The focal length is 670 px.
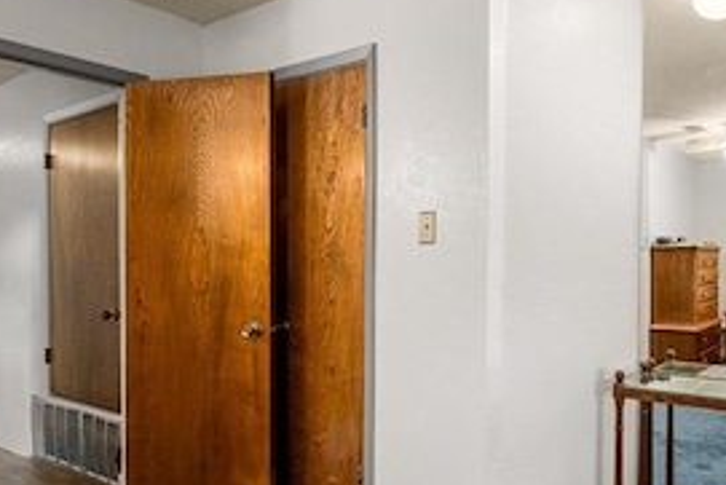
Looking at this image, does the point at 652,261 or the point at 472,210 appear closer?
the point at 472,210

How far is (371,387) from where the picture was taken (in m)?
2.64

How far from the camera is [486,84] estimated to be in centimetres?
228

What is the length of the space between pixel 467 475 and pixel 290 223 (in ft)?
4.45

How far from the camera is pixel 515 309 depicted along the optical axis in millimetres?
2303

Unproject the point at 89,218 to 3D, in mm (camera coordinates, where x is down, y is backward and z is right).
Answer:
(-111, -4096, -1364)

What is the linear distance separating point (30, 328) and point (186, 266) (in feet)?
6.06

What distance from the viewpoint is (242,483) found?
9.73ft

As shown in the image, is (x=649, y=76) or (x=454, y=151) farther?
(x=649, y=76)

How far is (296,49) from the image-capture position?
10.1 ft

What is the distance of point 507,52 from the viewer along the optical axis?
7.59 ft

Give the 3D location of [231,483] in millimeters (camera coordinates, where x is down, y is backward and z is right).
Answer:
(1017, -2995, -500)

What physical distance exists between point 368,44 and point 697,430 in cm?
307

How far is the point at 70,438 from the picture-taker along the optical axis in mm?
4154

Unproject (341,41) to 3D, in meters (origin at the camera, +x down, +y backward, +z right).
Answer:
(-0.80, -2.86, -0.04)

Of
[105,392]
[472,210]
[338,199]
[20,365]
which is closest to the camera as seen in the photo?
[472,210]

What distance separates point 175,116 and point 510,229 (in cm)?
163

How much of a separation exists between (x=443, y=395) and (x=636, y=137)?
4.08 ft

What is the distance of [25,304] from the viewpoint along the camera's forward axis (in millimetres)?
4609

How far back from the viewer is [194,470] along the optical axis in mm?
3109

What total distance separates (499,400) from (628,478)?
0.74 meters

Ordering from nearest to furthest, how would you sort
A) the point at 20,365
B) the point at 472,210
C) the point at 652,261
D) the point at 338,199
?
the point at 472,210 < the point at 338,199 < the point at 20,365 < the point at 652,261

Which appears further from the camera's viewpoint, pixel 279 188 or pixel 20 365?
pixel 20 365
